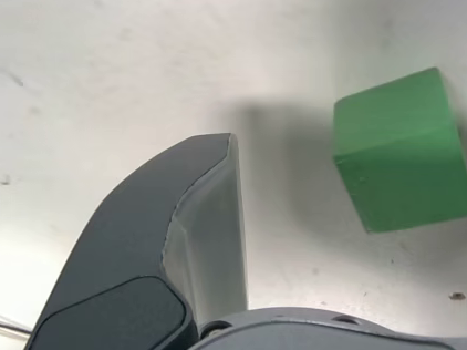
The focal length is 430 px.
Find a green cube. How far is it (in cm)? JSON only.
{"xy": [398, 160], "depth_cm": 14.1}
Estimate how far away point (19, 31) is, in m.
0.186
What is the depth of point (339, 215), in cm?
21.5
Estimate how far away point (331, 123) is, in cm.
18.2
